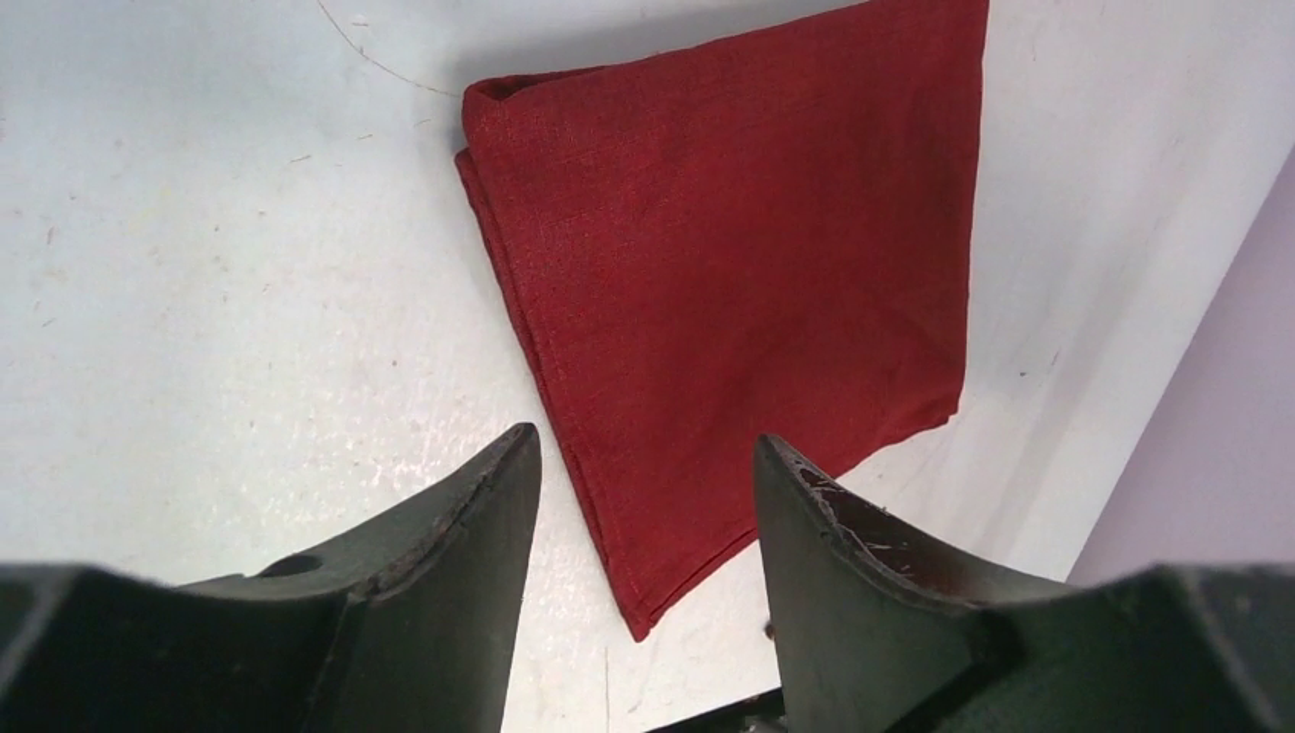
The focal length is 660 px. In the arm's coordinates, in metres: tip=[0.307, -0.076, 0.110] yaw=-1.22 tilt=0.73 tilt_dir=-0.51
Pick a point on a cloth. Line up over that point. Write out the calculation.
Cloth: pixel (721, 187)
Going straight down, the gripper lands at: (479, 321)
Offset right in the picture ~ 0.094 m
Offset up in the picture ~ 0.038 m
Picture right, in the arm's axes = (cos(yaw), sin(yaw)) = (cos(-1.22), sin(-1.22)) = (0.344, -0.939)
Picture up, in the arm's axes = (-sin(yaw), cos(yaw)) = (0.939, 0.344)
Move = offset right * picture right + offset up * picture up = 0.094 * (0.344, -0.939) + 0.038 * (0.939, 0.344) = (0.068, -0.075) m
Goal = tip + move = (0.307, -0.076) + (0.068, -0.075) = (0.375, -0.151) m
Distance to move = sqrt(0.068**2 + (-0.075)**2) = 0.101 m
Already lined up (within 0.02 m)? 0.101 >= 0.02, so no
